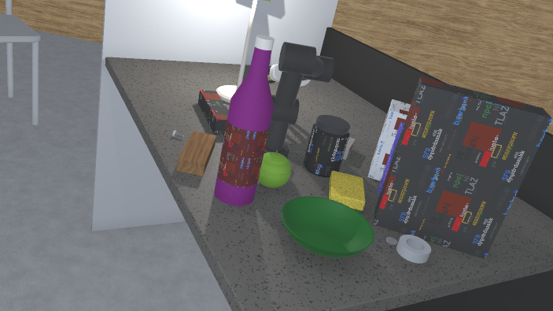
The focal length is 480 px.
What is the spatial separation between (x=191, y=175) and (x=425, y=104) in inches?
17.69

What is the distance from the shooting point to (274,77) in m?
1.18

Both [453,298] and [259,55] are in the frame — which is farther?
[453,298]

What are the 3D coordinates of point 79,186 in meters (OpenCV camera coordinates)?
(-0.827, 0.129, 1.982)

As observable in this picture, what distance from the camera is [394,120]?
40.22 inches

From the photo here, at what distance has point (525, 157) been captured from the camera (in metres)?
0.80

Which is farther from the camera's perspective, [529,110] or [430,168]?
[430,168]

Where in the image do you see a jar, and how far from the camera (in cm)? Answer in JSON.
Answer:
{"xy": [326, 145], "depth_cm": 100.3}

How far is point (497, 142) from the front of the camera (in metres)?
0.80

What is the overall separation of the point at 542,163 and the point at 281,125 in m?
0.60

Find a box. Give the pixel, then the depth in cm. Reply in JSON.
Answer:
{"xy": [458, 165], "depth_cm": 82.8}

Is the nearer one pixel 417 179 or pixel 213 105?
pixel 417 179

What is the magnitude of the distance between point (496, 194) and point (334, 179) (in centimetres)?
29.7

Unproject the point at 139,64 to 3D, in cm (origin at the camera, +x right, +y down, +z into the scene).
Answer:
(-42.6, -28.1, 146.1)

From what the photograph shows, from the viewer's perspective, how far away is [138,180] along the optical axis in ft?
5.68

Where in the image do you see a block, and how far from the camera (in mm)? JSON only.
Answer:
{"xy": [197, 153], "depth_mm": 954}

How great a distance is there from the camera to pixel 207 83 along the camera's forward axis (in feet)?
4.72

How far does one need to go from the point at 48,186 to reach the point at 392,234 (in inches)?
60.91

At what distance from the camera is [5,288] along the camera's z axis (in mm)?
1426

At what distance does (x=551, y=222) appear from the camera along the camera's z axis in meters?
1.08
